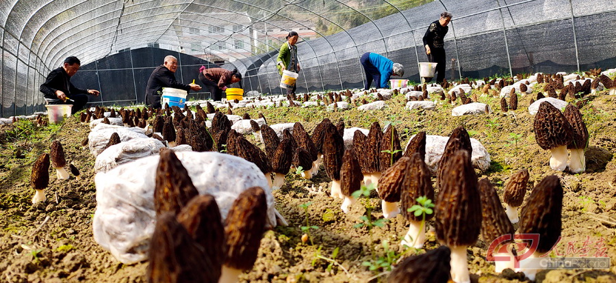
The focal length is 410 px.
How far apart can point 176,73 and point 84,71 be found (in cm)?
586

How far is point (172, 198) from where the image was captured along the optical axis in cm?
162

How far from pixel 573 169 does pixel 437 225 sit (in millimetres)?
1953

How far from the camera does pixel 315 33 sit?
22641 mm

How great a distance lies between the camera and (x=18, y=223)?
2557 mm

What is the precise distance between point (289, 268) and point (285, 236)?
284 millimetres

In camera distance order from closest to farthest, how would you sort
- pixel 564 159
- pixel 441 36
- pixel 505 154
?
pixel 564 159
pixel 505 154
pixel 441 36

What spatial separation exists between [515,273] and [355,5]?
17364 millimetres

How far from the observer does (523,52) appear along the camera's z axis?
13969mm

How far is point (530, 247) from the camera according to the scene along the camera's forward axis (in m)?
1.75

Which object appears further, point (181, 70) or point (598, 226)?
point (181, 70)

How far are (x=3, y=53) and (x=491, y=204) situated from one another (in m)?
13.7

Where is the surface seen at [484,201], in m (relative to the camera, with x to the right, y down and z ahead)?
(0.78, 0.27, 1.82)

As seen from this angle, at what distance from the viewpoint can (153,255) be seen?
44.1 inches

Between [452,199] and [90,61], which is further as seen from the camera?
[90,61]

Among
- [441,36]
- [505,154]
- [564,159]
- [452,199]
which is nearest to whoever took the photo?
[452,199]

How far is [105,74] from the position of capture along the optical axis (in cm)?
2781

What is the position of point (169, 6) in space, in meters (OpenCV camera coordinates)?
(-6.38, -6.22, 19.06)

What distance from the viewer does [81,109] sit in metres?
12.6

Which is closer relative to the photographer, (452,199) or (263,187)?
(452,199)

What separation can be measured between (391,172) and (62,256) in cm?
172

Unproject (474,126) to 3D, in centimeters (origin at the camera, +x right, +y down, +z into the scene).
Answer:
(199, -18, 493)

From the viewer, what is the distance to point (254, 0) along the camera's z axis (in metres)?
18.3
